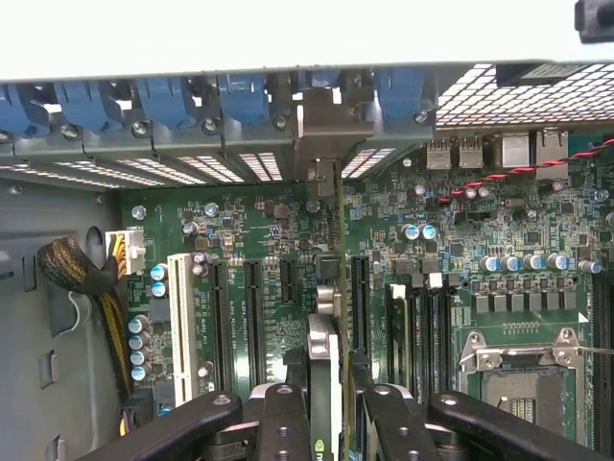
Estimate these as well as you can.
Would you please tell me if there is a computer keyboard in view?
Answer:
No, there is no computer keyboard in view.
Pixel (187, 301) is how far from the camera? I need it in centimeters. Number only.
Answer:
21.1
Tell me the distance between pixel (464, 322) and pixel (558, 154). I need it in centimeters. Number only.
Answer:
10.4
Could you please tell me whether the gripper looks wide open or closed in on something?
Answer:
The gripper looks closed in, with its fingers on either side of an upright card.
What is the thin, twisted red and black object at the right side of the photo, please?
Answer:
It is a twisted pair of electrical wires.
